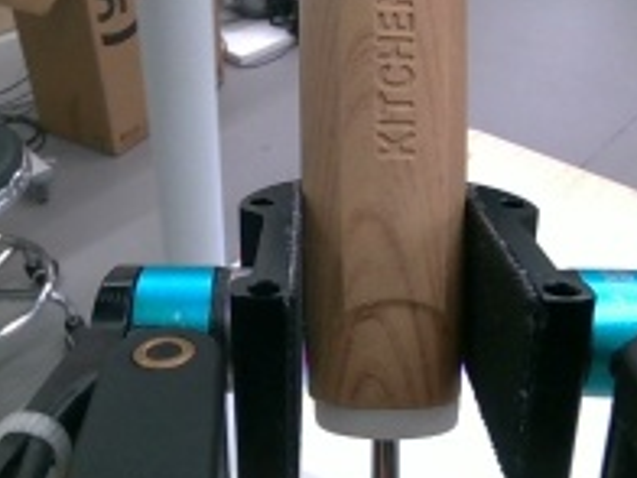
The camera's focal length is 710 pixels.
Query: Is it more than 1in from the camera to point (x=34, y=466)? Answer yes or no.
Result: yes
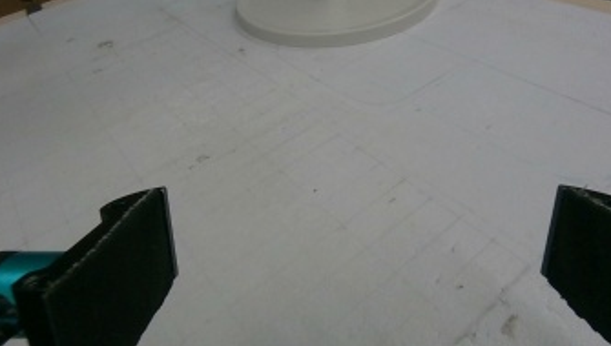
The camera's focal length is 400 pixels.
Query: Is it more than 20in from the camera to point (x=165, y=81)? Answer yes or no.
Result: no
